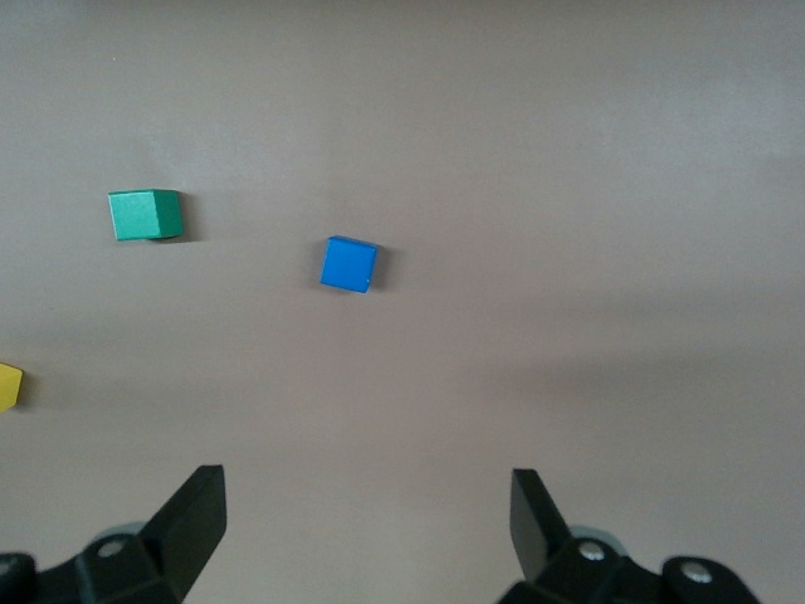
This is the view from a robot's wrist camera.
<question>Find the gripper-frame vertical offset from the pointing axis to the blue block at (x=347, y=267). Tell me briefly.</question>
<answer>It's 2.3 in up.</answer>
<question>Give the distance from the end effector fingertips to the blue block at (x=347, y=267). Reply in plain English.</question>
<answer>Distance from the fingertips to the blue block at (x=347, y=267): 14.1 in.</answer>
